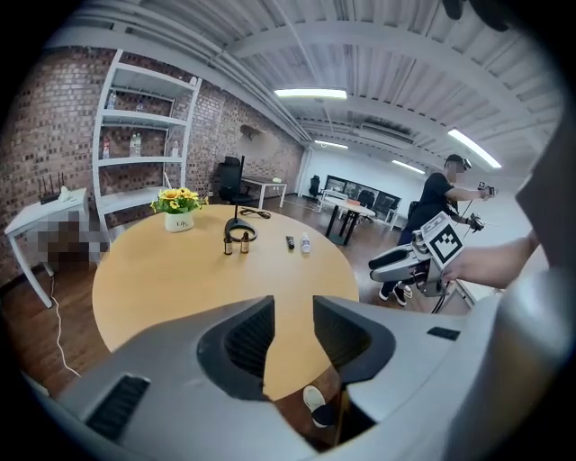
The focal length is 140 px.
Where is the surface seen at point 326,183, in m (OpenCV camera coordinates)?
(1.524, -1.878, 5.676)

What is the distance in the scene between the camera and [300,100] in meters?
2.398

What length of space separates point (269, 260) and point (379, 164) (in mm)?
6130

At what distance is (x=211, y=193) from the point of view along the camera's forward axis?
2.456 metres

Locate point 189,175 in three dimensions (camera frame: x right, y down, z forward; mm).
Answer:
(-1712, -860, 1888)

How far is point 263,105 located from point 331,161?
364.0 cm

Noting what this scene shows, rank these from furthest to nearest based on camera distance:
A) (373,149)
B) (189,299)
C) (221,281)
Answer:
1. (373,149)
2. (221,281)
3. (189,299)

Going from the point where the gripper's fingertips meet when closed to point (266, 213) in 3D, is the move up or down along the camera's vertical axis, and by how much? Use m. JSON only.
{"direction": "up", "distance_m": 0.136}

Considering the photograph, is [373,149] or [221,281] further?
[373,149]

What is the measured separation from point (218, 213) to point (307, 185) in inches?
224.82

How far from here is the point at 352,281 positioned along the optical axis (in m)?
0.458

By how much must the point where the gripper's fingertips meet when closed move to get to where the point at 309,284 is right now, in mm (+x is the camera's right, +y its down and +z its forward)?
(49, 132, 301)

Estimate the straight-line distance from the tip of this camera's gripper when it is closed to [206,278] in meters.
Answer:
0.342

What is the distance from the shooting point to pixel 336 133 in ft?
12.799

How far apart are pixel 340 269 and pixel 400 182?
20.009 ft

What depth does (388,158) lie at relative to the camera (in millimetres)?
4303

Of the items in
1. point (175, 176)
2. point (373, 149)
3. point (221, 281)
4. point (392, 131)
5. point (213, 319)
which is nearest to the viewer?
point (213, 319)

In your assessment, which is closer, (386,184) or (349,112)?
(349,112)

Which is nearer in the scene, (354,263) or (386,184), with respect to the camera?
(354,263)

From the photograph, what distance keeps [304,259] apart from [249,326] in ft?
1.547

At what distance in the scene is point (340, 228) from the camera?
3525mm

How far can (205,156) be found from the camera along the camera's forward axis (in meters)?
2.031

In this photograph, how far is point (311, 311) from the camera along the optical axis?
12.40 inches

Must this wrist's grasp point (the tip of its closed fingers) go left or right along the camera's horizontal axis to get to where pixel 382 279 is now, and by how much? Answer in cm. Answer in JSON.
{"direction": "right", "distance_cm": 17.8}

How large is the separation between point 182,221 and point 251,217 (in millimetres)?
396

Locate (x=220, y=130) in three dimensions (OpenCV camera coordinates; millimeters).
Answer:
(-1333, -1801, 2052)

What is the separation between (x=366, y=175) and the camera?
4984 mm
